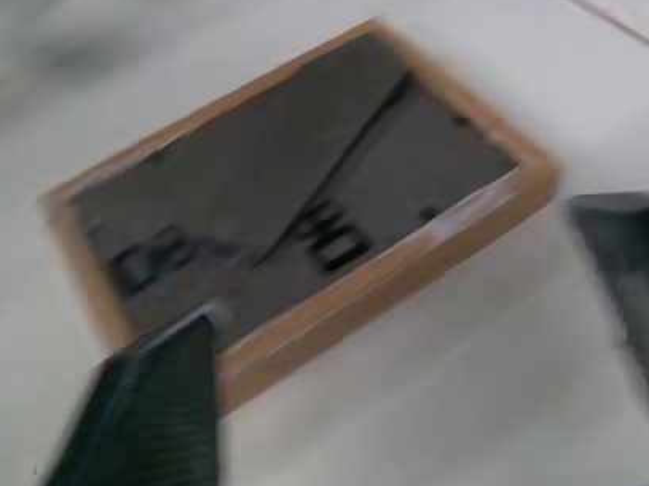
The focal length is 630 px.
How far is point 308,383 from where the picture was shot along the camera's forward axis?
0.192 metres

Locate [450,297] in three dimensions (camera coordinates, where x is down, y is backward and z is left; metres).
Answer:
(0.018, -0.211, -0.042)

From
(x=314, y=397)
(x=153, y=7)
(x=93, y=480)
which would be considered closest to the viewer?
(x=93, y=480)

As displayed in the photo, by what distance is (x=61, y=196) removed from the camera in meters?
0.234

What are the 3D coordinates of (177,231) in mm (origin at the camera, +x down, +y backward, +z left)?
(-4, -214, 50)

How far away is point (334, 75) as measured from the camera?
0.806 ft

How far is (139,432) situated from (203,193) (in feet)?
0.510

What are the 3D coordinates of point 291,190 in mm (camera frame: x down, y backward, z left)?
(-18, -214, 11)

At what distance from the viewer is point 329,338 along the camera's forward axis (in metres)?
0.196

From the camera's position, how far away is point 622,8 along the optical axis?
27.5 centimetres

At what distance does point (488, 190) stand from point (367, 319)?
0.192ft

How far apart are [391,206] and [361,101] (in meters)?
0.051

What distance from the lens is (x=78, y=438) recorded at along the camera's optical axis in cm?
7.0

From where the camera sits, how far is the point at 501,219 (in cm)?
21.2

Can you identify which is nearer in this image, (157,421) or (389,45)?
(157,421)

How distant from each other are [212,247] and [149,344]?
4.85 inches

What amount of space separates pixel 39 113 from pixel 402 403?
22.8 cm

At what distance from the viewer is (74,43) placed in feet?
1.090

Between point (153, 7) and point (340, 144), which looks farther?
point (153, 7)

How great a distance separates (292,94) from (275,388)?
113mm

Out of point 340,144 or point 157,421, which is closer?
point 157,421

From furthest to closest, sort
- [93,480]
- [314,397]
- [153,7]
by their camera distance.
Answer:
[153,7]
[314,397]
[93,480]

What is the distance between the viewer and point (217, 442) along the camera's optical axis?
0.294 feet
